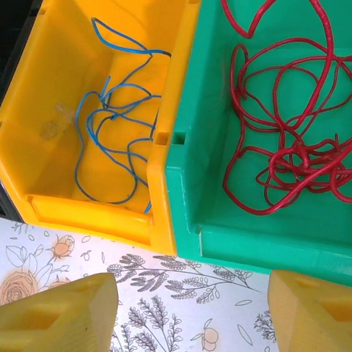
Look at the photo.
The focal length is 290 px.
Input: Which is more close to camera, the surface at x=304, y=172 or the green bin seen at x=267, y=249?
Output: Closer: the green bin seen at x=267, y=249
Input: Who is nearer to the camera, the surface at x=94, y=302 or the surface at x=319, y=161?
Output: I'd say the surface at x=94, y=302.
Input: how far away is the yellow bin seen at x=91, y=213 from the camera in this shot
(in cm)
Output: Around 18.7 centimeters.
Input: Between the yellow bin seen at x=91, y=213 and the green bin seen at x=267, y=249, what's the distance, in cm?
Output: Just about 11.0 centimeters.
Input: The surface at x=247, y=165 or the surface at x=0, y=265, which one's closer?
Output: The surface at x=247, y=165 is closest.
Input: Tell me the distance from the viewpoint to the surface at x=260, y=81. (in cm)
Output: The camera is 21.8 centimeters from the surface at x=260, y=81.
Input: Checking: how far is the surface at x=321, y=292 from my camera right now, in cm?
Output: The depth is 7.1 centimeters.
